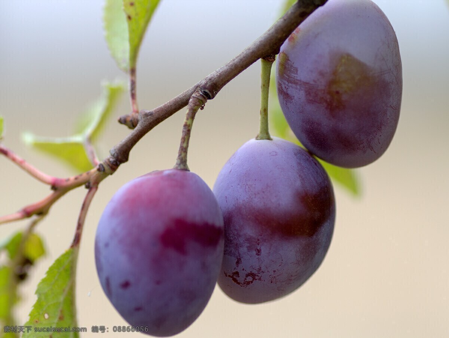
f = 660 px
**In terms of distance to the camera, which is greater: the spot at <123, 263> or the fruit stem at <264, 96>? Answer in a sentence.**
As for the spot at <123, 263> and the fruit stem at <264, 96>, the farther away is the fruit stem at <264, 96>.

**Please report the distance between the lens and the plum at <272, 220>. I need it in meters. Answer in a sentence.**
The camera is separated from the plum at <272, 220> by 0.146 meters.

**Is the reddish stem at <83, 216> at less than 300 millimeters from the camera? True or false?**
true

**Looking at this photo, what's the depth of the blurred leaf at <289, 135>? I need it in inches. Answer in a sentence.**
From where the picture was taken, the blurred leaf at <289, 135> is about 7.8 inches away.

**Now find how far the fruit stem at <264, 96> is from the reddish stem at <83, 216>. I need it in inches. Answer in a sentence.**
The segment joining the reddish stem at <83, 216> and the fruit stem at <264, 96> has a length of 2.1 inches.

